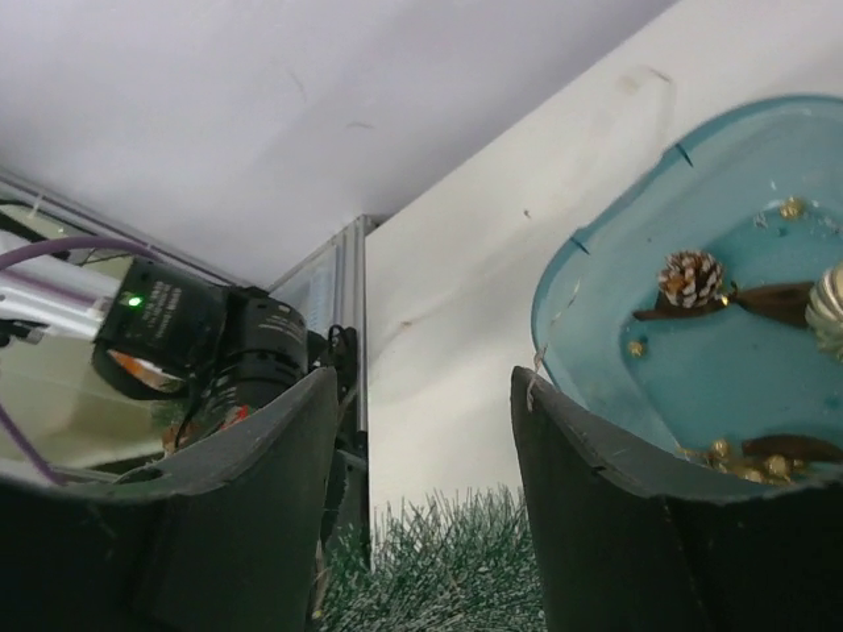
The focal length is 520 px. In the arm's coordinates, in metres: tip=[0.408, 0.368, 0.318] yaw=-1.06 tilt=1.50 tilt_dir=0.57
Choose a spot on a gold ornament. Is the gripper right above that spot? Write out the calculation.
Gold ornament: at (792, 210)
Where the gripper would land: (716, 535)
Error right in the image ~ 0.120 m
Error up in the image ~ 0.210 m
Image right, in the arm's axes = (cos(yaw), sin(yaw)) = (cos(-1.06), sin(-1.06)) = (0.489, -0.872)
Image up, in the arm's axes = (-sin(yaw), cos(yaw)) = (0.872, 0.489)
Move = error right * image right + error up * image up = 0.120 * (0.489, -0.872) + 0.210 * (0.872, 0.489) = (0.242, -0.002) m
New position = tip + move = (0.408, 0.368) + (0.242, -0.002) = (0.650, 0.366) m
Distance to move = sqrt(0.242**2 + (-0.002)**2) = 0.242 m
Lined up (within 0.02 m)? 0.242 >= 0.02, so no
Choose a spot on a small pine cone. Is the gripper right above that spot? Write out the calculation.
Small pine cone: at (692, 277)
Where the gripper would land: (716, 535)
Error right in the image ~ 0.044 m, ignoring height (the point only appears left of the landing spot because of the viewpoint)
Error up in the image ~ 0.167 m
Image right, in the arm's axes = (cos(yaw), sin(yaw)) = (cos(-1.06), sin(-1.06)) = (0.489, -0.872)
Image up, in the arm's axes = (-sin(yaw), cos(yaw)) = (0.872, 0.489)
Move = error right * image right + error up * image up = 0.044 * (0.489, -0.872) + 0.167 * (0.872, 0.489) = (0.167, 0.043) m
New position = tip + move = (0.408, 0.368) + (0.167, 0.043) = (0.575, 0.411) m
Distance to move = sqrt(0.167**2 + 0.043**2) = 0.172 m
Lined up (within 0.02 m)? 0.172 >= 0.02, so no
